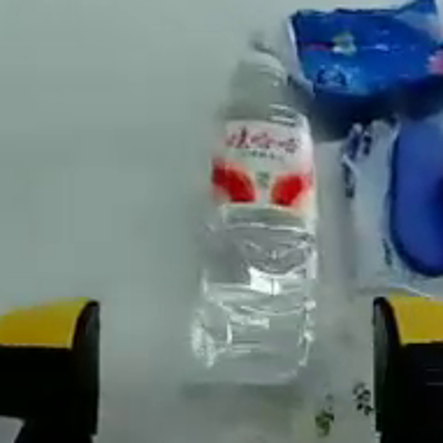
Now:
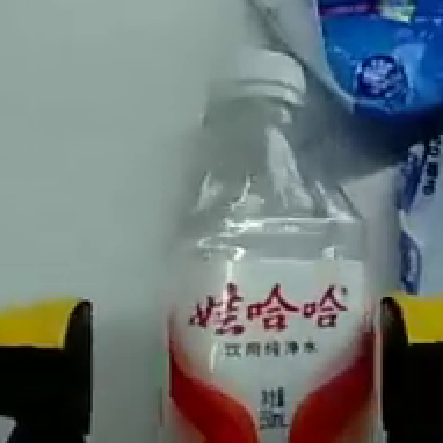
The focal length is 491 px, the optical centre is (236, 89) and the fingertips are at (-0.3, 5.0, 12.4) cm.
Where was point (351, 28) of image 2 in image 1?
[316, 56]
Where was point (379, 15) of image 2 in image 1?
[334, 51]
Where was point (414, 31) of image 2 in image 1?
[355, 60]
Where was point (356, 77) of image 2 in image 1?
[316, 75]
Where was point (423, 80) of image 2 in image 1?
[358, 83]
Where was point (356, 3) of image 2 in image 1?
[319, 44]
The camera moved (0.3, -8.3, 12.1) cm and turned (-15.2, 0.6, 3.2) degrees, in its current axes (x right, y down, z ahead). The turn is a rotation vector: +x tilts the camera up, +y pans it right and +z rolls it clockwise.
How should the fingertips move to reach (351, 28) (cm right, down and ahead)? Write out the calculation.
Same point in image 1: (316, 56)
Lens distortion: small
Without the rotation = (316, 56) rotated by (15.2, -0.6, -3.2) degrees = (309, -85)
Shift in y = -85 - 28 = -113 px
Pixels from centre = -85 - 89 = -174 px
Depth = (focal length * move down - pixels from centre * move ahead) / shift = (491 * (-8.3) - (-174) * 12.1) / (-113) = (-4075.3 - (-2105.4)) / (-113) = -1969.9 / (-113) = 17.4 cm
Right of the camera = (x - centre x) * depth / focal length = (351 - 236) * 17.4 / 491 = 4.1 cm
Down from the camera = (y - centre y) * depth / focal length = (28 - 89) * 17.4 / 491 = -2.2 cm
Offset = (right, down, depth) - fingertips = (4.1, -2.2, 17.4) - (-0.3, 5.0, 12.4) = (4.4, -7.2, 5.0) cm
Between the fingers? no
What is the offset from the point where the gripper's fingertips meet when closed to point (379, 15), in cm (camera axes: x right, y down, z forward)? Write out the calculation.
Same point in image 1: (334, 51)
Lens distortion: small
Without the rotation = (334, 51) rotated by (15.2, -0.6, -3.2) degrees = (328, -92)
Shift in y = -92 - 15 = -107 px
Pixels from centre = -92 - 89 = -181 px
Depth = (focal length * move down - pixels from centre * move ahead) / shift = (491 * (-8.3) - (-181) * 12.1) / (-107) = (-4075.3 - (-2190.1)) / (-107) = -1885.2 / (-107) = 17.6 cm
Right of the camera: about 5.3 cm
Down from the camera: about -2.8 cm
Offset = (right, down, depth) - fingertips = (5.3, -2.8, 17.6) - (-0.3, 5.0, 12.4) = (5.6, -7.8, 5.2) cm
Between the fingers? no
